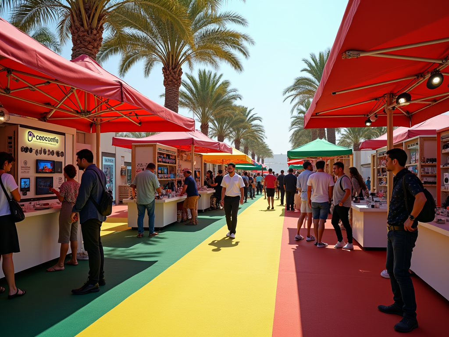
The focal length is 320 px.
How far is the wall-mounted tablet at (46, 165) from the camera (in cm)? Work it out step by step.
Edges: (35, 166), (54, 166)
Actual size ≈ 38.0 cm
Apparent size = 54 - 35 = 19 px
Depth = focal length × actual size / apparent size = 320 × 38.0 / 19 = 640.0 cm
